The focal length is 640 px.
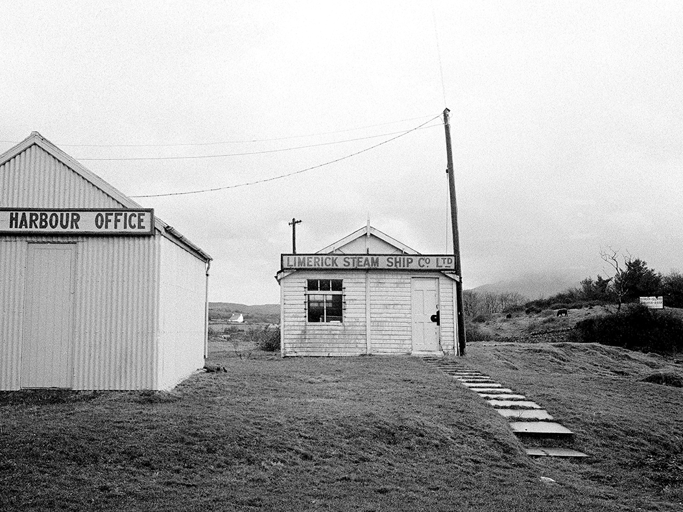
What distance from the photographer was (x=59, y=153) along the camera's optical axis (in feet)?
42.6

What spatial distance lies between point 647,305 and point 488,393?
26.1 meters

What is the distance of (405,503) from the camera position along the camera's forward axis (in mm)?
7928

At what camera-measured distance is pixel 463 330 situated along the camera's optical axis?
23.8 m

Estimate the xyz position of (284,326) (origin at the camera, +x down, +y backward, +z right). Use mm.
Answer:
(2770, -24941, -2244)

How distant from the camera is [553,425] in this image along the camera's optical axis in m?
13.1

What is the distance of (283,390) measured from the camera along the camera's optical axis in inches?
584

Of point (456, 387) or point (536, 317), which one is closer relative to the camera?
point (456, 387)

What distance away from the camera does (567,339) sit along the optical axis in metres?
35.2

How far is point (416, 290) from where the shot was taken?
992 inches

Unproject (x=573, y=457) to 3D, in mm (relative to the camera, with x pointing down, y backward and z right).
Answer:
(3440, -11429, 3918)

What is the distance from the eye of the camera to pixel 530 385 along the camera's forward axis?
56.3ft

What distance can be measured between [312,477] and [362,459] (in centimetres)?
126

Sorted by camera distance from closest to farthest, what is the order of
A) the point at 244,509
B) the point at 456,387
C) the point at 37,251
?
the point at 244,509 < the point at 37,251 < the point at 456,387

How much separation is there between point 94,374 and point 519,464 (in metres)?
8.04

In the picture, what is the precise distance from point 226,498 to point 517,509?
3.47 meters

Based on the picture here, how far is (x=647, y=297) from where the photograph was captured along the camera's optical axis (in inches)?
1694

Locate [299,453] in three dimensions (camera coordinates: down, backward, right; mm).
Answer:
(2957, -9624, -640)

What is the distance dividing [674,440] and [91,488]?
1058cm

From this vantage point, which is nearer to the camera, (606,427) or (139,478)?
(139,478)

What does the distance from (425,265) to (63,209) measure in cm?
1518

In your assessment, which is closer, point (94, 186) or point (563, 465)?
point (563, 465)

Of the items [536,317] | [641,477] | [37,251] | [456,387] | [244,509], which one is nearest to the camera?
[244,509]
